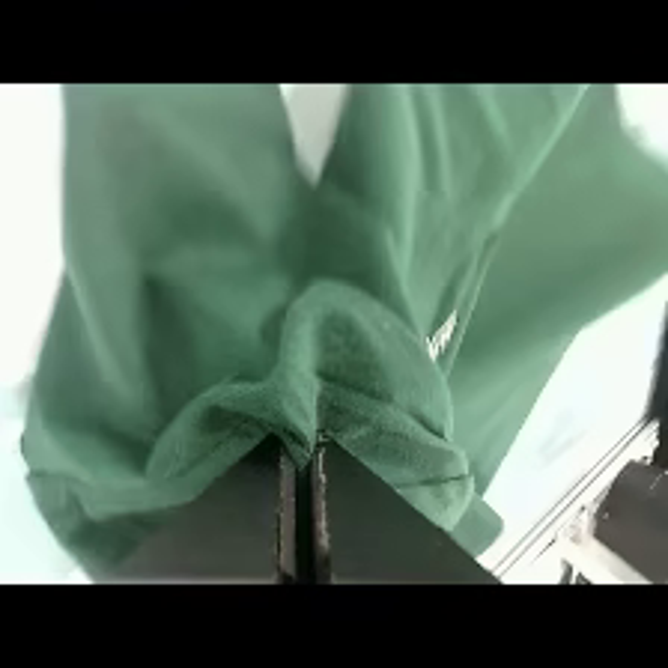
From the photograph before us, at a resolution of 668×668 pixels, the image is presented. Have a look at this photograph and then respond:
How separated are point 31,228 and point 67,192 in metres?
0.015

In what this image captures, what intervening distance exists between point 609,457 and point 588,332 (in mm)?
183

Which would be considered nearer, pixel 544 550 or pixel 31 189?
pixel 31 189

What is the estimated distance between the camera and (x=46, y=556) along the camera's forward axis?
0.842ft

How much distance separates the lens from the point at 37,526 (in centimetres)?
25.0

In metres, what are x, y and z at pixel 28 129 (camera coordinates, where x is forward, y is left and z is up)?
(0.207, 0.082, 0.062)

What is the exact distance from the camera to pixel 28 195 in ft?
0.698

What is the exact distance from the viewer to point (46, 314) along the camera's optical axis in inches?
9.00

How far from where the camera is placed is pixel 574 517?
63.3 cm

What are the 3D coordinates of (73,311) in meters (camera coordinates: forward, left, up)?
(0.232, 0.077, 0.011)

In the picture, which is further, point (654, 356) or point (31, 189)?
point (654, 356)

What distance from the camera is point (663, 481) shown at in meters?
0.641

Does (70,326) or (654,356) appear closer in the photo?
(70,326)

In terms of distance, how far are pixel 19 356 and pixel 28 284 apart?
23 mm

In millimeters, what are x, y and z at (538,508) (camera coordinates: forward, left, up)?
(578, -183, -132)

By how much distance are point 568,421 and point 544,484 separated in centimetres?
5.4

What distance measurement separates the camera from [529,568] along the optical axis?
1.954 feet

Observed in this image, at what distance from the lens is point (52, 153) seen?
0.701ft

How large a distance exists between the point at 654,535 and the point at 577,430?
0.121 metres

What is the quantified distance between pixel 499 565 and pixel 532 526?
5.0 centimetres

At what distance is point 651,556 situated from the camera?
60.9cm
